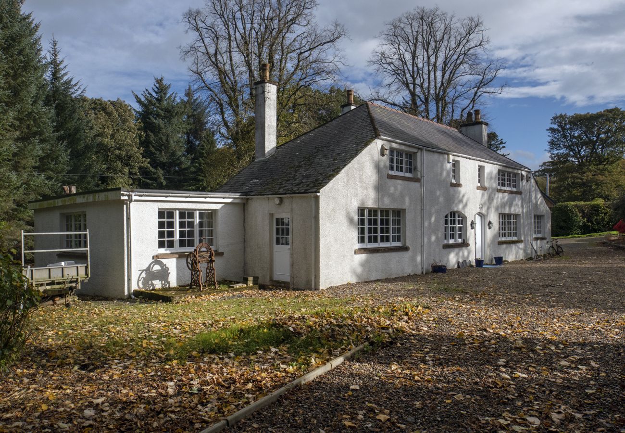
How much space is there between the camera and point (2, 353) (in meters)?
5.33

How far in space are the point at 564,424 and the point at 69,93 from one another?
3596cm

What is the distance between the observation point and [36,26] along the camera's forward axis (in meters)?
29.9

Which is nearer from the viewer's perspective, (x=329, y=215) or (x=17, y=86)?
(x=329, y=215)

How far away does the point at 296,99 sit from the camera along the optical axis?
29.4 metres

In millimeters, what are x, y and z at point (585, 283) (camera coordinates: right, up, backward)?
(8411, -2049, -14117)

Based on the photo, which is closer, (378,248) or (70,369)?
(70,369)

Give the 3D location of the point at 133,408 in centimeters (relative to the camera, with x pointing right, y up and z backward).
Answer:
(-181, -195, -465)

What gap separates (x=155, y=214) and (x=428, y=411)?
10.5m

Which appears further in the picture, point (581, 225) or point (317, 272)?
point (581, 225)

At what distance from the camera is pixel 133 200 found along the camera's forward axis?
12.7 meters

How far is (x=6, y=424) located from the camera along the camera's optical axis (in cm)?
427

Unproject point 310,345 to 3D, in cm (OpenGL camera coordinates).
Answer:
(-3, -195, -694)

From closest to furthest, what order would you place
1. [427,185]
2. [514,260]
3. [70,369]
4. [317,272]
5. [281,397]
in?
[281,397]
[70,369]
[317,272]
[427,185]
[514,260]

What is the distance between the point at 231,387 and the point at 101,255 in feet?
31.7

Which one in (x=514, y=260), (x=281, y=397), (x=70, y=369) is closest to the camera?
(x=281, y=397)

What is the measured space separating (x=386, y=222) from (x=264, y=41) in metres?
18.3

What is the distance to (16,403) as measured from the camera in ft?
15.6

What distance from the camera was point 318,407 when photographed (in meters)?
4.79

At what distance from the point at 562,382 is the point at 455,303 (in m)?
4.97

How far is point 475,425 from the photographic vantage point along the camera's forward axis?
437 centimetres

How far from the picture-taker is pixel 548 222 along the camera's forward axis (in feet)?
87.8

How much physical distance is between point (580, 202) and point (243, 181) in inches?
1407
